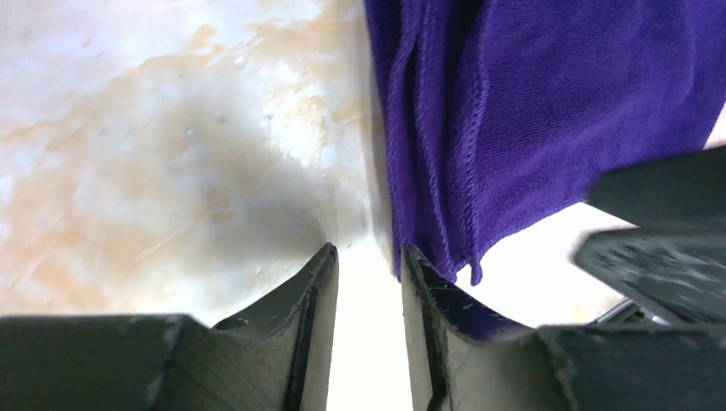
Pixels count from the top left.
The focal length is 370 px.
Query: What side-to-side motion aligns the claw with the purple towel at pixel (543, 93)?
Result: right by 8.0 cm
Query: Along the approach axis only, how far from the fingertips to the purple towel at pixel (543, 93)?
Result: around 6.7 cm
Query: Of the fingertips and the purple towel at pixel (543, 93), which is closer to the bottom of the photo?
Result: the fingertips
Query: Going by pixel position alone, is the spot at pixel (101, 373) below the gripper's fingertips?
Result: yes
